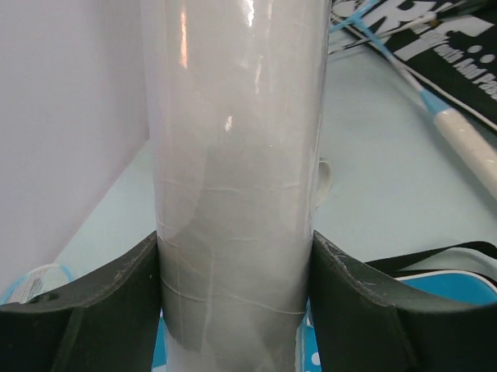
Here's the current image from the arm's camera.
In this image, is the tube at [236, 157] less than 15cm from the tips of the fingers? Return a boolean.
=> True
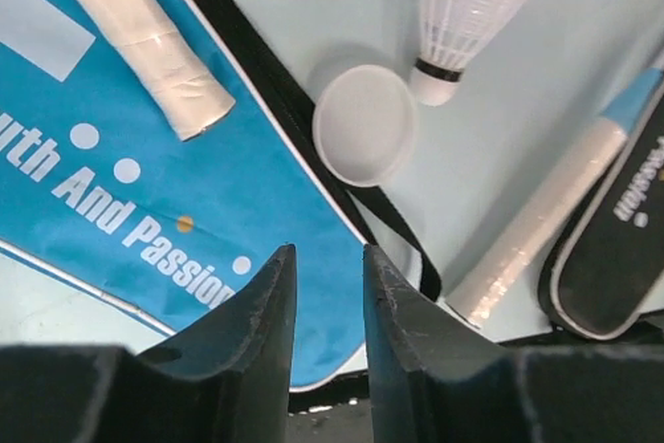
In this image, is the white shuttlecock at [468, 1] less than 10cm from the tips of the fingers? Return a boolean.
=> False
